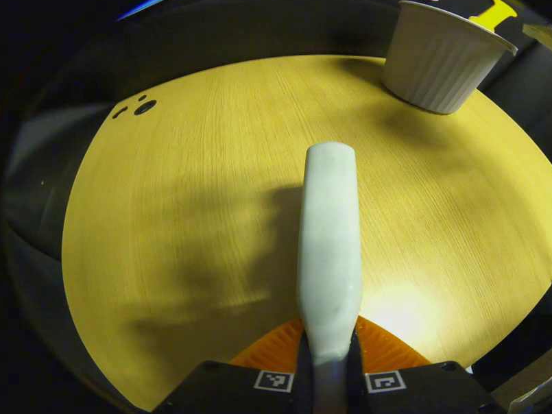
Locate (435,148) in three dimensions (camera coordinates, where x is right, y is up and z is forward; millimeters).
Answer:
(224, 103, 245)

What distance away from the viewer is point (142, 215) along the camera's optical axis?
22.0 cm

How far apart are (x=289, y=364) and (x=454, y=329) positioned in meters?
0.194

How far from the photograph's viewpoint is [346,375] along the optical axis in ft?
0.242

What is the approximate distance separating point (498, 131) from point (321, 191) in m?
0.504

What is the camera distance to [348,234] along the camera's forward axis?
11.4 centimetres

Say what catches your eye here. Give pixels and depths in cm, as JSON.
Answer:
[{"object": "broom", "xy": [330, 242], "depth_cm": 11.3}, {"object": "wooden desktop", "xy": [175, 228], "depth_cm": 21.0}]

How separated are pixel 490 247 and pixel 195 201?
35.5 centimetres

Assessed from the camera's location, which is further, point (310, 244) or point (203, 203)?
point (203, 203)

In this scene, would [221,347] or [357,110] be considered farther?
[357,110]

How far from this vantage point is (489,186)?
20.7 cm

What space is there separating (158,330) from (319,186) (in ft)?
0.713

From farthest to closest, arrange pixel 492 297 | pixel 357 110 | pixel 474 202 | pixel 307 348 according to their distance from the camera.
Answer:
pixel 357 110 → pixel 474 202 → pixel 492 297 → pixel 307 348

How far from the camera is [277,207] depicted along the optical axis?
8.53 inches

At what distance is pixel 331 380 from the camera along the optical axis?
0.075 metres

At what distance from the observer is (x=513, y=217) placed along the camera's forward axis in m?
0.178

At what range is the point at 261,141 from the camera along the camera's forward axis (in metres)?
0.264

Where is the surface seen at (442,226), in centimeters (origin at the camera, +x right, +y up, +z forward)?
(18.1, -2.3, 19.0)
